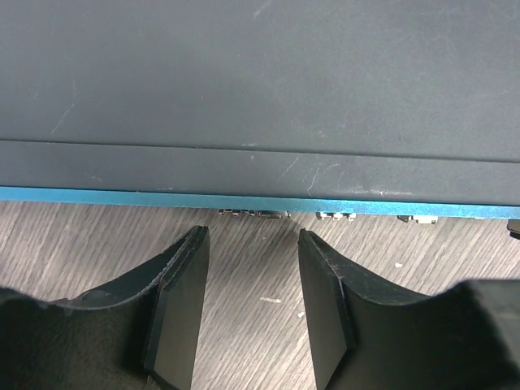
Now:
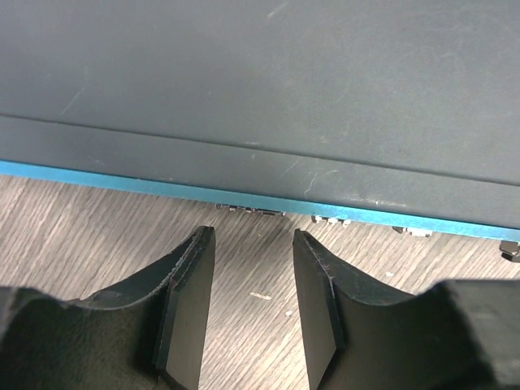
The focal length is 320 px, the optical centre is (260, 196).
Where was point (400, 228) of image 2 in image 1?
[406, 217]
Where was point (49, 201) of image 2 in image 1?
[47, 224]
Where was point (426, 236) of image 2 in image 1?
[432, 222]
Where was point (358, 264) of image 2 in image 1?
[366, 258]
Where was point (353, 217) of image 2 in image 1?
[359, 210]
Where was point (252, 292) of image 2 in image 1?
[262, 297]
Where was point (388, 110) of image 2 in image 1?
[384, 99]
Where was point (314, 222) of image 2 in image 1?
[319, 219]
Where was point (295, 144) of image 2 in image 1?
[293, 141]
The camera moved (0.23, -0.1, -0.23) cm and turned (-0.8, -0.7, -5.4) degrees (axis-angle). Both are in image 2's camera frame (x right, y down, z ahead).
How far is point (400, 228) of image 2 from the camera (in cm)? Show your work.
Same point in image 1: (406, 217)
Lens distortion: small
With the camera's turn undone = (406, 217) rotated by (0.8, 0.7, 5.4) degrees = (408, 227)
Shift in x = 408 - 400 = 8 px, too small to triangulate
Depth by eye ≈ 15.5 cm
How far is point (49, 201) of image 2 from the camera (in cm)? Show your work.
Same point in image 1: (47, 224)
Lens distortion: small
With the camera's turn undone = (47, 224) rotated by (0.8, 0.7, 5.4) degrees = (51, 200)
Shift in x = 51 - 49 = 2 px, too small to triangulate
Depth by eye ≈ 15.6 cm
